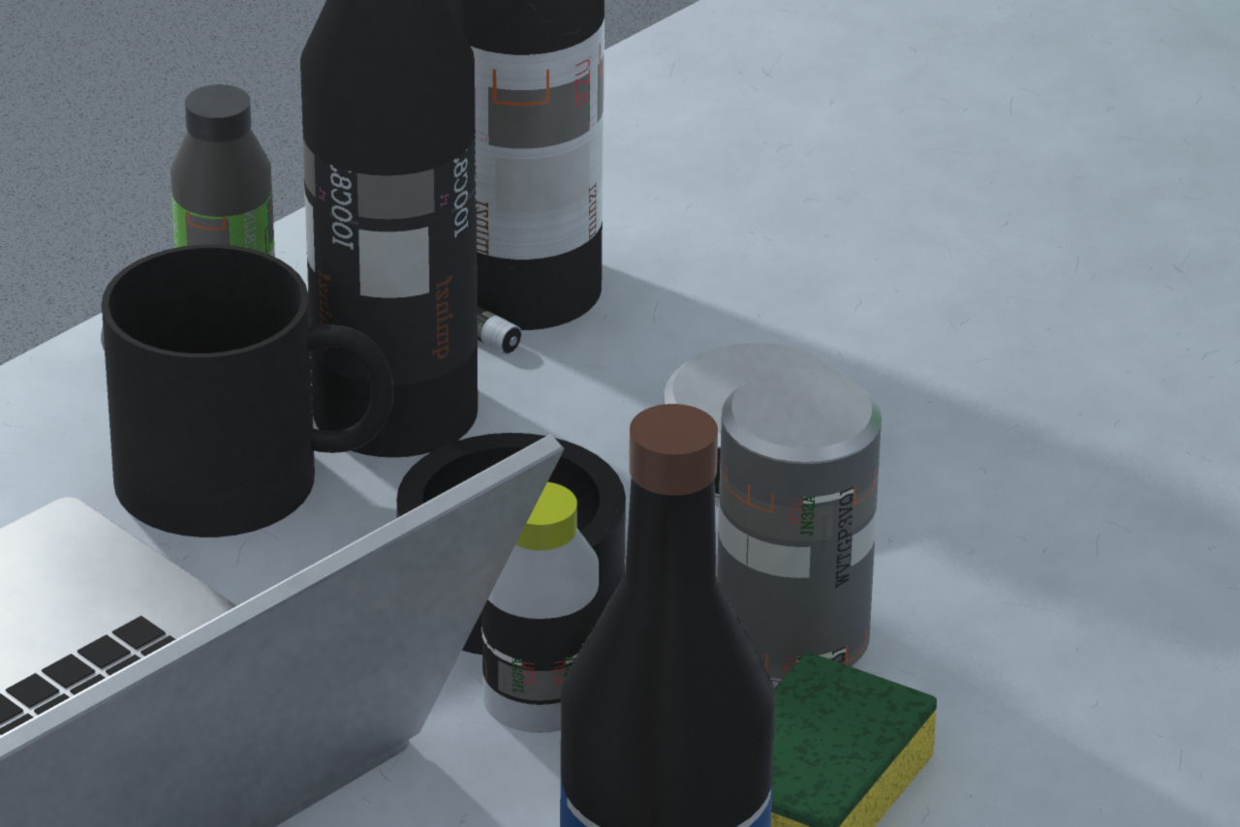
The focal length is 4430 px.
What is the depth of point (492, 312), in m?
2.09
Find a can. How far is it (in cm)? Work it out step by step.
Position in the image: (799, 514)
Opposite edges: (794, 666), (802, 368)
Size in the image = √((802 − 794)² + (666 − 368)²) = 298 px
Physical size ≈ 12.6 cm
Distance from the camera = focal length × physical size ÷ size in the image = 4430 × 12.6 ÷ 298 = 187.3 cm
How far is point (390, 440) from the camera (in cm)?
200.1
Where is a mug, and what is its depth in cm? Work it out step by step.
Position in the image: (224, 408)
Opposite edges: (107, 397), (391, 378)
Size in the image = √((391 − 107)² + (397 − 378)²) = 285 px
Physical size ≈ 12.5 cm
Distance from the camera = focal length × physical size ÷ size in the image = 4430 × 12.5 ÷ 285 = 194.3 cm
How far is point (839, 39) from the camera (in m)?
2.32
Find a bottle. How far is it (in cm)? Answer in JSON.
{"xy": [539, 616], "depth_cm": 181.0}
